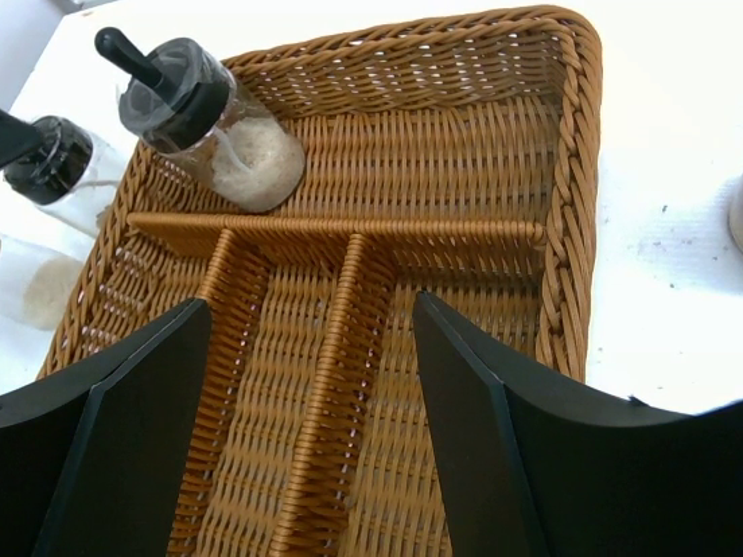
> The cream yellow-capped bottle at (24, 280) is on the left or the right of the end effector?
left
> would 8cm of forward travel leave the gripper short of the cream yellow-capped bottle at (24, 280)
Yes.
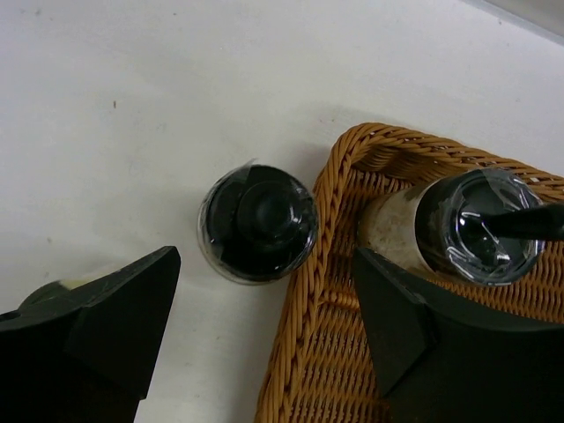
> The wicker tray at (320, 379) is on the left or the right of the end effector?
right
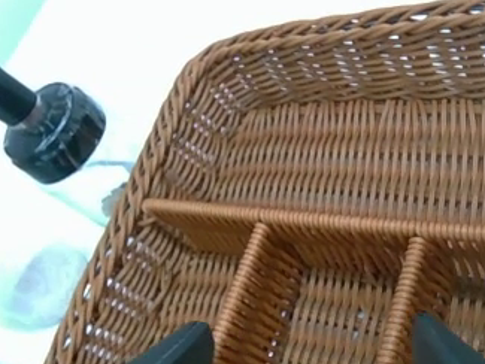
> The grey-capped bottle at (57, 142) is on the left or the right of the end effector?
left
